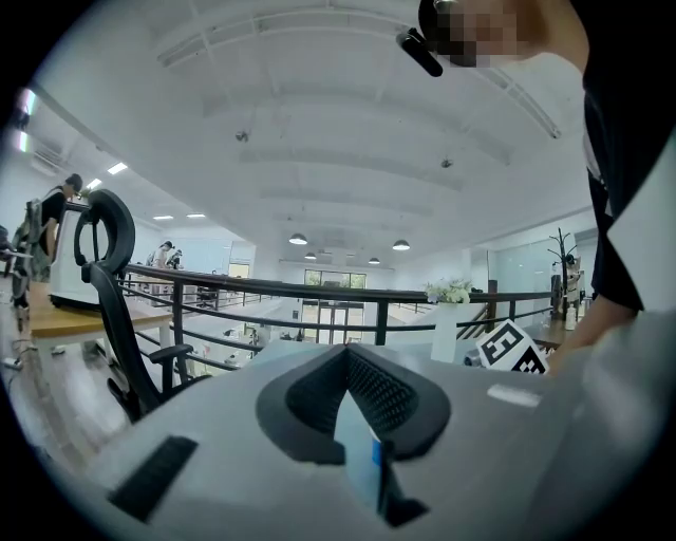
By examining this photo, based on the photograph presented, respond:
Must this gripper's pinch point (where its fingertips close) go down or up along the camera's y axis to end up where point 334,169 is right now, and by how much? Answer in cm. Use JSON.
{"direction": "up", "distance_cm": 235.8}

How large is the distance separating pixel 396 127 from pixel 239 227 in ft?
14.10

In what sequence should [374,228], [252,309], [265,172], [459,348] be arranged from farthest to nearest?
[374,228] > [252,309] > [265,172] > [459,348]

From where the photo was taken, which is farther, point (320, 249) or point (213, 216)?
point (320, 249)

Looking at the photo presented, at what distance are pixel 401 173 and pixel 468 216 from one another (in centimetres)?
253.2

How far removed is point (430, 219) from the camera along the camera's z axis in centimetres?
505.6

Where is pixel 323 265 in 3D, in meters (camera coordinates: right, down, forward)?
(-0.769, -0.127, 6.610)

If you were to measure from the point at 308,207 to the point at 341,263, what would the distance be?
8.419 feet

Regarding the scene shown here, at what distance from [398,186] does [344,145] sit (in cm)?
180.1

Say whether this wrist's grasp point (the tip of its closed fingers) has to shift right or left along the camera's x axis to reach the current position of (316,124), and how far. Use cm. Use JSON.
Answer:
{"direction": "left", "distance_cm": 45.7}

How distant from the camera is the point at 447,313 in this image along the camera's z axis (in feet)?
1.80

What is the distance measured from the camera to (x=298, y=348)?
65.0 centimetres

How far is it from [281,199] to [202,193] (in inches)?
98.81

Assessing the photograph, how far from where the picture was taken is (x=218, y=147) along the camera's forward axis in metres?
2.15

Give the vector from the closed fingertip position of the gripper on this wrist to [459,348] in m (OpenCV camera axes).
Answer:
(0.607, 0.362, 0.564)

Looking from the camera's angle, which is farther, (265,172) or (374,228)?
(374,228)

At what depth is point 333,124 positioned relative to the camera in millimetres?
2195

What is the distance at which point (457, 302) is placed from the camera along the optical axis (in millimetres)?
530

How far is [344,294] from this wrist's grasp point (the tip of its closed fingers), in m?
0.80

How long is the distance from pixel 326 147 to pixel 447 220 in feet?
14.20

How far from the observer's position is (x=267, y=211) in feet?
16.55

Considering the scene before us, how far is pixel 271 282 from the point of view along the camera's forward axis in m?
0.88

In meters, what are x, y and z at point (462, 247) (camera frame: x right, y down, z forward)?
(3.452, -0.606, 3.962)

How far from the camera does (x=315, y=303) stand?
24.818 feet

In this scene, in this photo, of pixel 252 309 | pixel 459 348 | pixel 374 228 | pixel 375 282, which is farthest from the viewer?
pixel 375 282

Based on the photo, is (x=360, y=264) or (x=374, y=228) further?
(x=360, y=264)

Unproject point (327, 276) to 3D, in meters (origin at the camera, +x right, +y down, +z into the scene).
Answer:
(-0.594, 0.315, 6.633)
